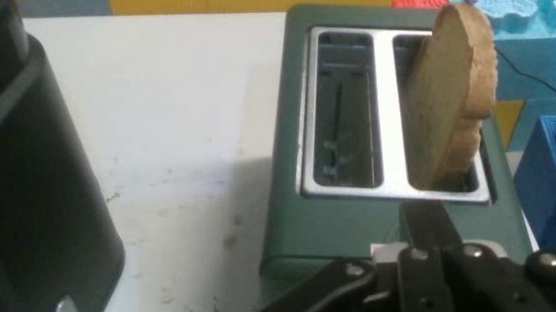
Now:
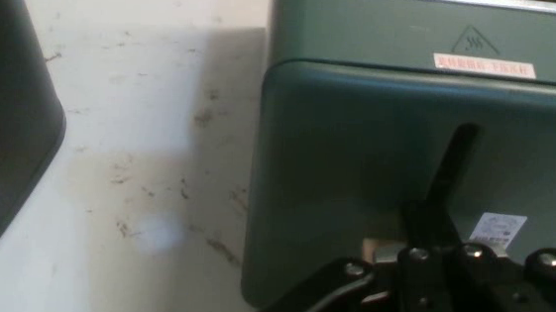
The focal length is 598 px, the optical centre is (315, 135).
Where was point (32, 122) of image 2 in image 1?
[102, 263]
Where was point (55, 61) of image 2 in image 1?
[115, 201]
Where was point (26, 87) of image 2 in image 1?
[98, 239]
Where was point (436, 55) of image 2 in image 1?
[373, 245]
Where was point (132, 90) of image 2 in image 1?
[174, 221]
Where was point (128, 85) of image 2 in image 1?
[171, 217]
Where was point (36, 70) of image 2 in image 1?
[104, 224]
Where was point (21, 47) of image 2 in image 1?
[94, 212]
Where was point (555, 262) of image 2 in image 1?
on the gripper
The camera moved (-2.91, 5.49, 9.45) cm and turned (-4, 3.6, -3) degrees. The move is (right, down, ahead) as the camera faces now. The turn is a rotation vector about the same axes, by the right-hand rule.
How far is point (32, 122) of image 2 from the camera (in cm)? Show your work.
In image 1: (102, 263)
Lens distortion: small
With the camera's turn undone = (102, 263) rotated by (4, -3.6, 3) degrees = (56, 210)
Parallax in y = 210 - 122 = 88 px
Pixels from centre = 210 - 135 = 75 px
Depth = (focal length * move down - pixels from centre * move ahead) / parallax = (598 * 5.49 - 75 * 9.45) / 88 = (3283.02 - 708.75) / 88 = 2574.27 / 88 = 29.3 cm
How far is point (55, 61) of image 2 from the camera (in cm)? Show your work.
In image 1: (115, 201)
Lens distortion: small
With the camera's turn undone = (115, 201) rotated by (4, -3.6, 3) degrees = (71, 148)
Parallax in y = 148 - 61 = 87 px
Pixels from centre = 148 - 135 = 13 px
Depth = (focal length * move down - pixels from centre * move ahead) / parallax = (598 * 5.49 - 13 * 9.45) / 87 = (3283.02 - 122.85) / 87 = 3160.17 / 87 = 36.3 cm
